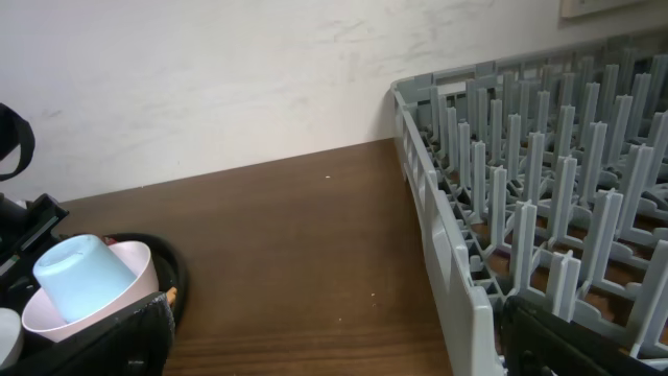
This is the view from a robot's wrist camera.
1. Would lifting the bowl @ (43,320) straight up in the picture leave it on the right side of the image?
No
2. Would rotating the camera to the right push the cup further from the centre of view?
Yes
3. Which way should the cup slide to reach the farther side edge of the photo, right or left?
Right
4. Suppose a robot must pull the bowl @ (43,320), not push it, so it ends up further off-centre in the image. Which side of the bowl @ (43,320) should the gripper hold, right or left?
Left
